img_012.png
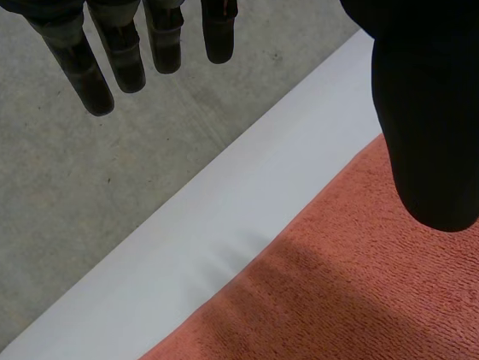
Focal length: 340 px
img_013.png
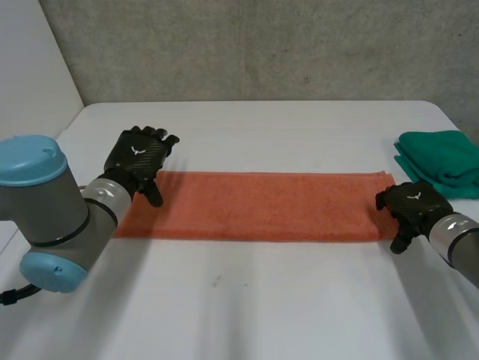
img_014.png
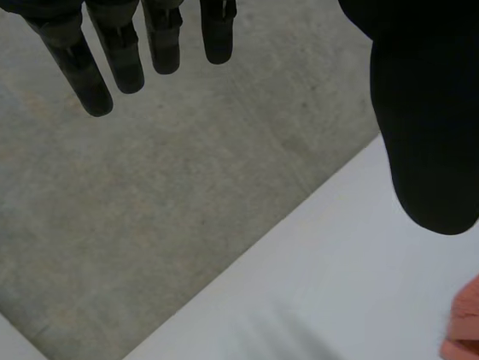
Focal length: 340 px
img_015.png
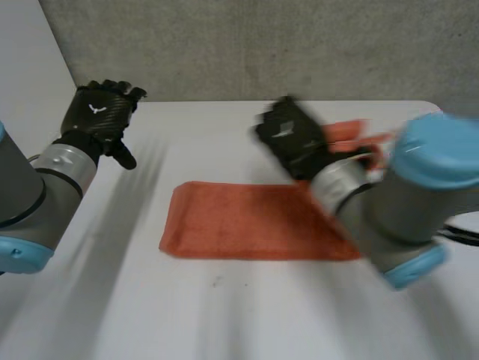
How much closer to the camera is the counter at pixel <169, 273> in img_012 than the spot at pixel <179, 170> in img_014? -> 23.9cm
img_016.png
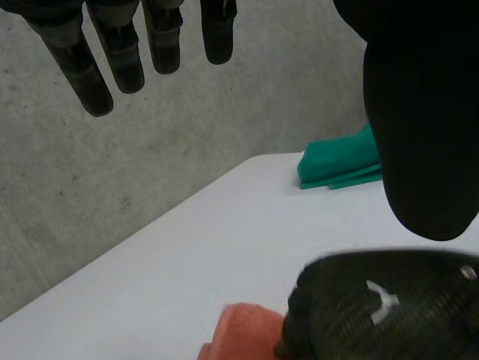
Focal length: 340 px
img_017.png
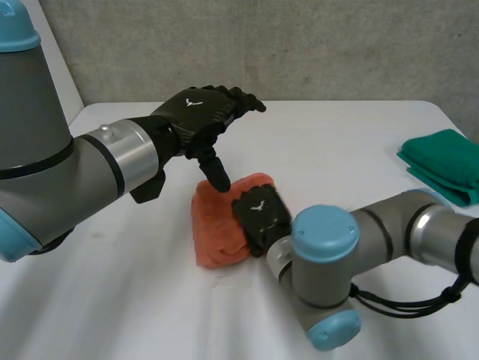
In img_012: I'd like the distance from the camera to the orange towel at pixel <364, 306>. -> 19.7cm
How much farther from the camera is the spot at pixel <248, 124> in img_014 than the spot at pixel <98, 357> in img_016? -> 26.5cm
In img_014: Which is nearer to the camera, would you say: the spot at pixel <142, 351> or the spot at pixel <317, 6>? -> the spot at pixel <142, 351>
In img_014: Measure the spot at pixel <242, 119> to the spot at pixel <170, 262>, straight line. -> 30.6cm
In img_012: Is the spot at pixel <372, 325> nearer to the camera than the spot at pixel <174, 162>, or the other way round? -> the spot at pixel <372, 325>
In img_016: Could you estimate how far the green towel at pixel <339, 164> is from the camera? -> 62.2cm
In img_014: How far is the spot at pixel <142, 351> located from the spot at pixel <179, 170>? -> 33.1cm
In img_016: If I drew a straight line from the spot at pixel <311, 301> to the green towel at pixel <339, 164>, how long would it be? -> 46.0cm
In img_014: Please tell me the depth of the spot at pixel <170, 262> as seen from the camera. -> 62.2cm
